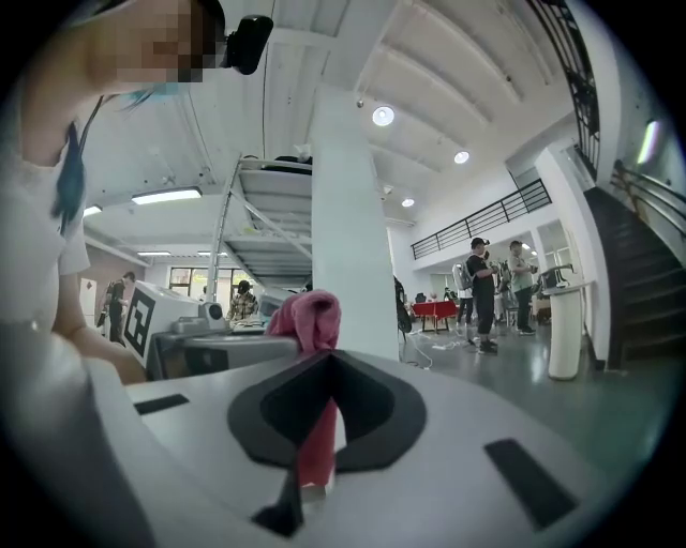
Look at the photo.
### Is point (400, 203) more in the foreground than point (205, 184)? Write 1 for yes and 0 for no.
0

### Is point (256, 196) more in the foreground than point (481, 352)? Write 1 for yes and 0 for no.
1

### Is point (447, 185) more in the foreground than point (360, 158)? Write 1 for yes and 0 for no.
0

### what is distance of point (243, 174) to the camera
79 centimetres

